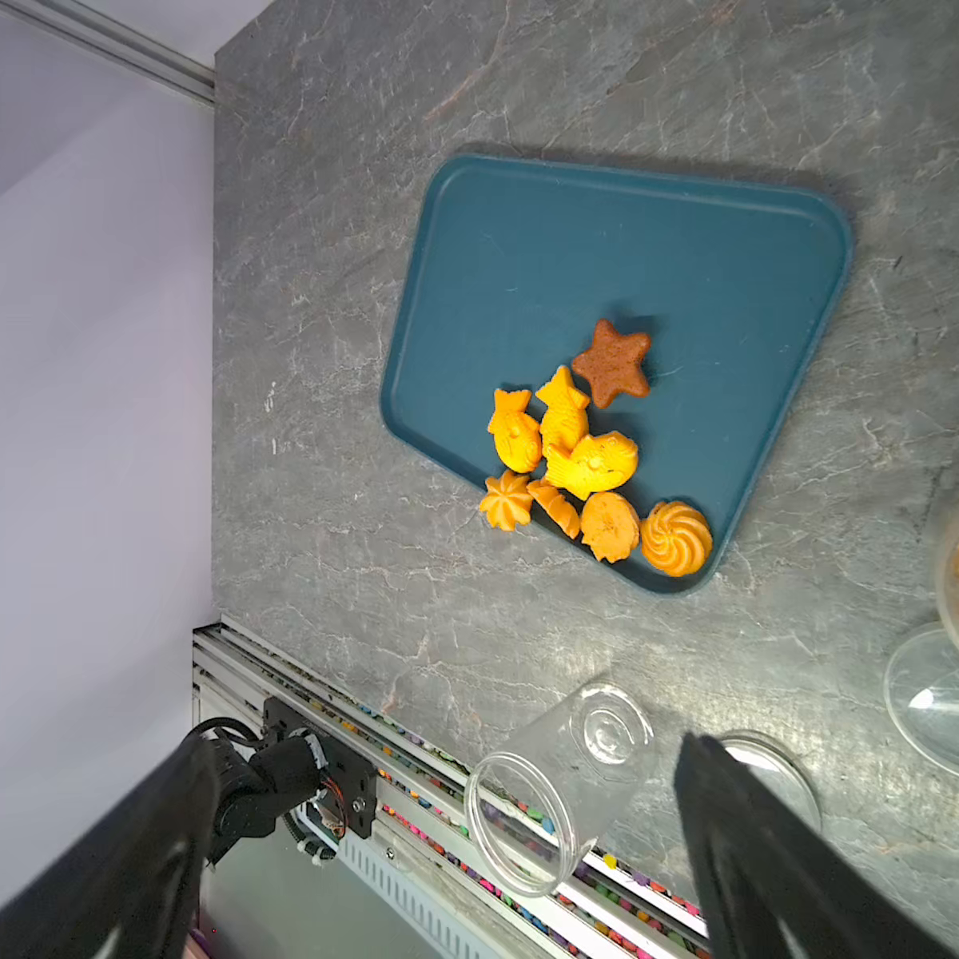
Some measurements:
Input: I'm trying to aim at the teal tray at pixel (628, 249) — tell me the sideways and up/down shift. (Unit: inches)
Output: 4.5 in right and 2.0 in up.
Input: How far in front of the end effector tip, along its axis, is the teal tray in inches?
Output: Still 11.8 in.
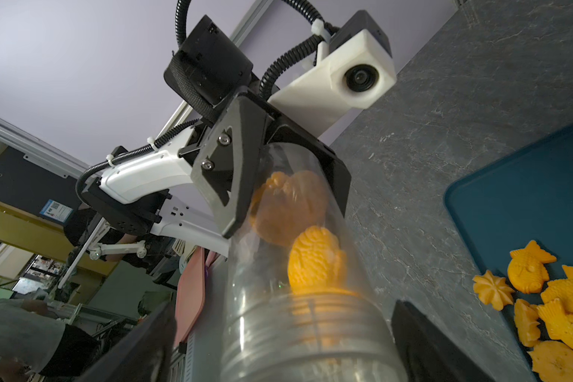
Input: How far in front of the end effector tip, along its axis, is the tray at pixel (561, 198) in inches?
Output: Still 8.6 in.
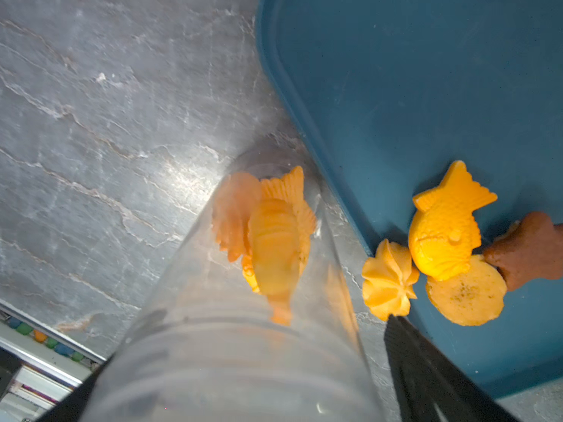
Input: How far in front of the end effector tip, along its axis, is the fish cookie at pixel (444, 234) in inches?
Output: Still 2.1 in.
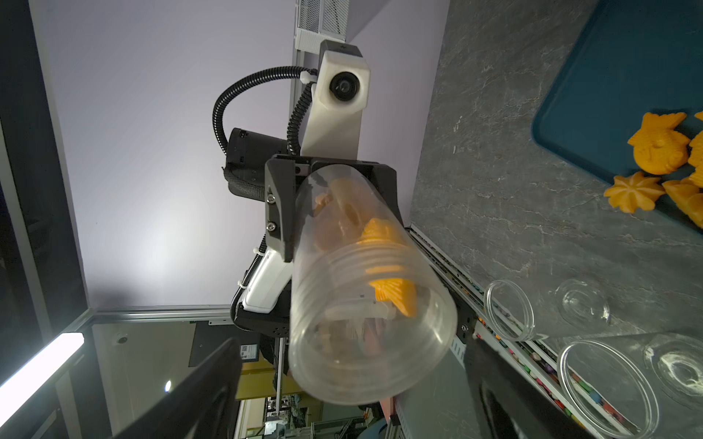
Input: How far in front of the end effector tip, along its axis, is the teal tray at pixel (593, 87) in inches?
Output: Still 11.3 in.
